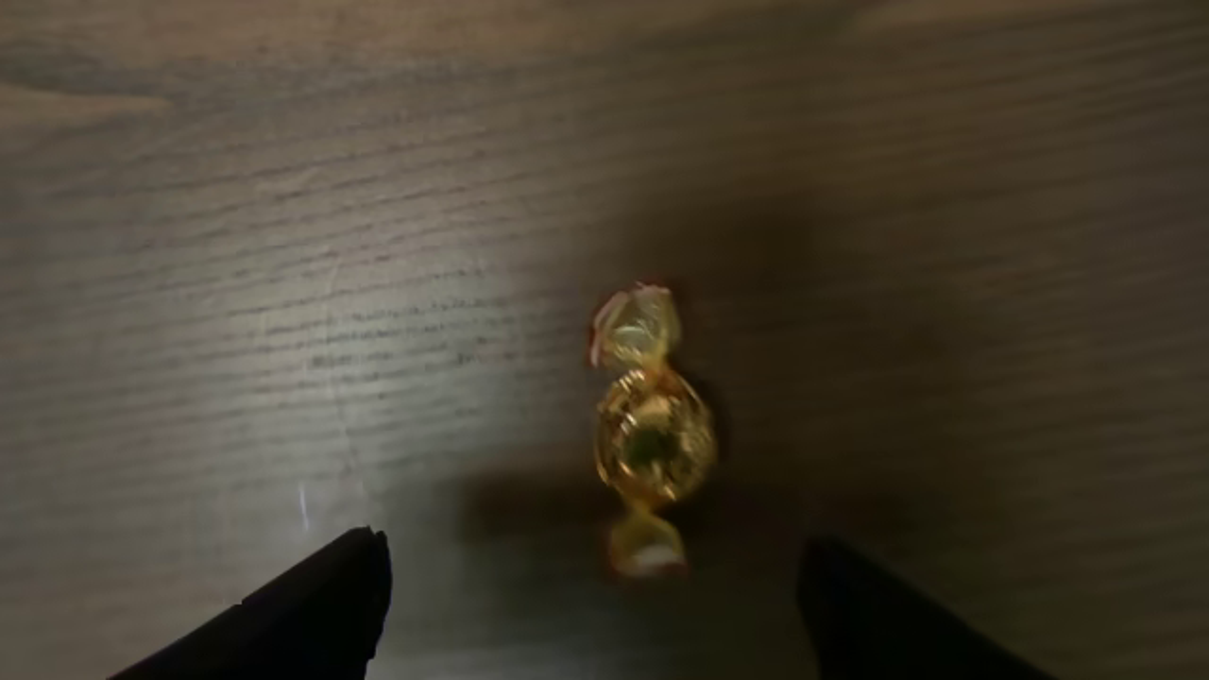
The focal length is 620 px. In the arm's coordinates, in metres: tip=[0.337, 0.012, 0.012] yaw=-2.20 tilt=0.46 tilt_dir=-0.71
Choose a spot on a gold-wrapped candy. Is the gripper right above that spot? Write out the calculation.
Gold-wrapped candy: at (656, 442)
Spot straight below the gripper: (598, 491)
Error right in the image ~ 0.010 m
Error up in the image ~ 0.011 m
Image right, in the arm's axes = (cos(yaw), sin(yaw)) = (cos(-2.20), sin(-2.20)) = (-0.589, -0.808)
Image up, in the arm's axes = (-sin(yaw), cos(yaw)) = (0.808, -0.589)
Move = error right * image right + error up * image up = 0.010 * (-0.589, -0.808) + 0.011 * (0.808, -0.589) = (0.003, -0.015) m
Target = tip + move = (0.337, 0.012) + (0.003, -0.015) = (0.340, -0.003) m
Length of the move = sqrt(0.003**2 + (-0.015)**2) = 0.015 m
Lined up (within 0.02 m)? 0.015 < 0.02, so yes
